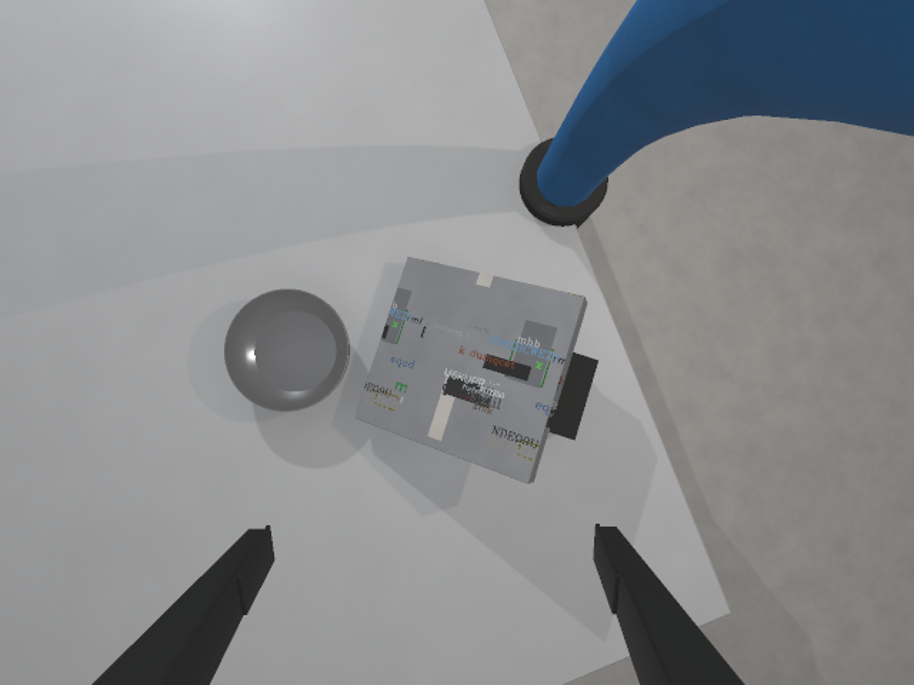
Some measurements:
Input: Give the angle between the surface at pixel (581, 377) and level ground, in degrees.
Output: 0
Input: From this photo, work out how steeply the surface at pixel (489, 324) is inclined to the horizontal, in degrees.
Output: 23
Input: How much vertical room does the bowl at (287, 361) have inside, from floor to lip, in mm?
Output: 30
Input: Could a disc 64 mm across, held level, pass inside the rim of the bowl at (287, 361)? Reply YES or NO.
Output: YES.
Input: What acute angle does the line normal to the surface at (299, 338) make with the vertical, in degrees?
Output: 0
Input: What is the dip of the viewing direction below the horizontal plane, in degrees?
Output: 86
